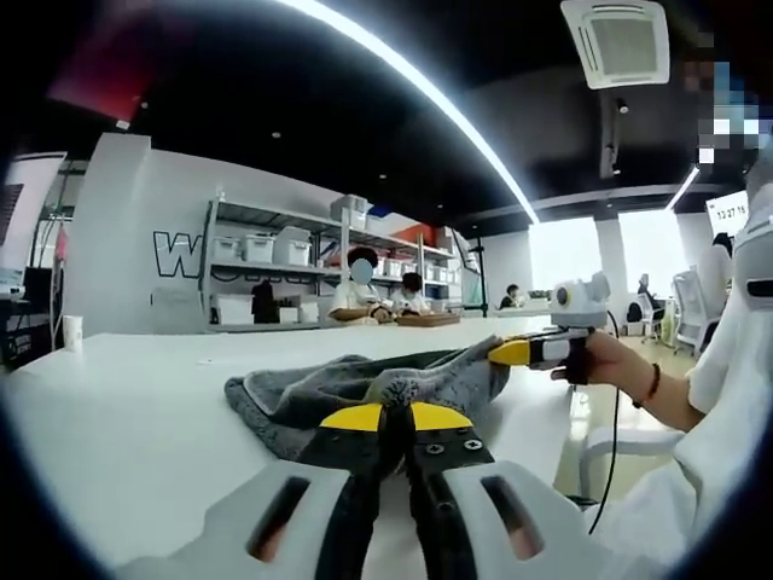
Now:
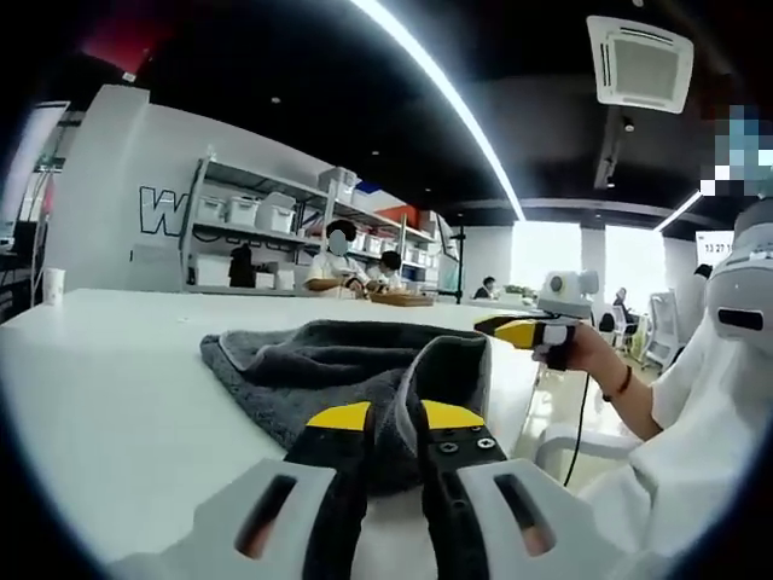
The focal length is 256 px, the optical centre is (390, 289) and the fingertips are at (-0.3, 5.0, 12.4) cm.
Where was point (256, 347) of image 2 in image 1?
[282, 387]
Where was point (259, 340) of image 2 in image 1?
[284, 378]
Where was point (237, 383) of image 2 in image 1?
[263, 425]
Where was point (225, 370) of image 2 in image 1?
[251, 413]
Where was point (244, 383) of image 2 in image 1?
[271, 424]
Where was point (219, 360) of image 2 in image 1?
[244, 404]
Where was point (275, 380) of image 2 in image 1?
[303, 420]
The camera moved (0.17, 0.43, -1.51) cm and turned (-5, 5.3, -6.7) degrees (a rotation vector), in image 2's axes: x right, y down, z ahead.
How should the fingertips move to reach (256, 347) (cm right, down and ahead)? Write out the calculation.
In image 1: (282, 387)
Lens distortion: too large to triangulate
Depth by eye ≈ 28.5 cm
Right of the camera ≈ -16.9 cm
Down from the camera ≈ 7.3 cm
From the fingertips = (right, down, depth) − fingertips = (-16.9, 7.3, 28.5) − (-0.3, 5.0, 12.4) = (-16.6, 2.3, 16.1) cm
Would closing now pinch that exact spot? no
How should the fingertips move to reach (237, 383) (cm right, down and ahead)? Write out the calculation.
In image 1: (263, 425)
Lens distortion: too large to triangulate
Depth by eye ≈ 19.4 cm
Right of the camera ≈ -14.2 cm
Down from the camera ≈ 8.7 cm
From the fingertips = (right, down, depth) − fingertips = (-14.2, 8.7, 19.4) − (-0.3, 5.0, 12.4) = (-13.9, 3.7, 7.0) cm
Would closing now pinch that exact spot? no
